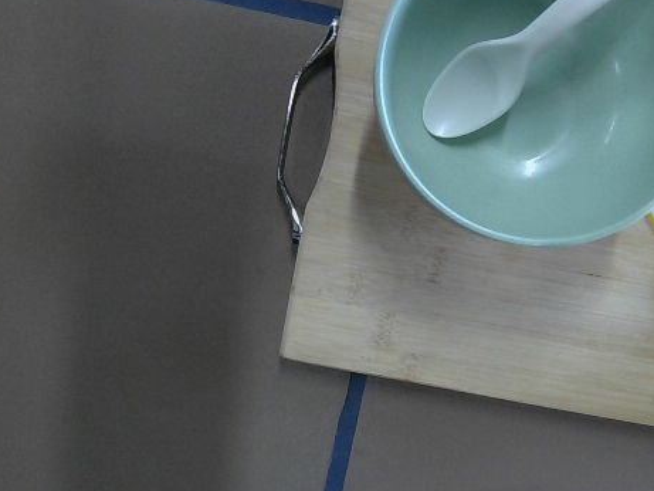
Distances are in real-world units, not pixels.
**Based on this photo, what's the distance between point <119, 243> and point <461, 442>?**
210 millimetres

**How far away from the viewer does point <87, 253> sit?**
350 millimetres

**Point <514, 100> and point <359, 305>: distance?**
126 millimetres

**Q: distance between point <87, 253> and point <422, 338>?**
180 millimetres

